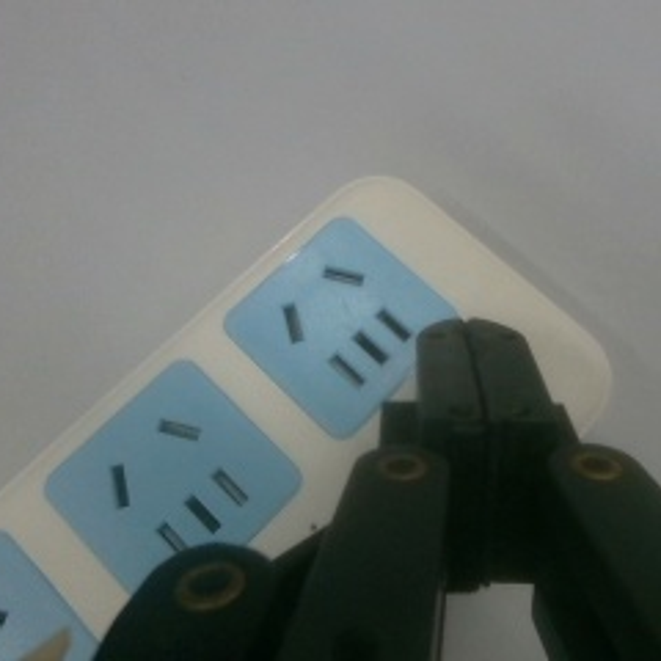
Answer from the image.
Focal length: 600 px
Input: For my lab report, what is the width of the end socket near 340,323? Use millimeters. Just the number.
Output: 34
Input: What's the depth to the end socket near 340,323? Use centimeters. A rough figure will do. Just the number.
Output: 12
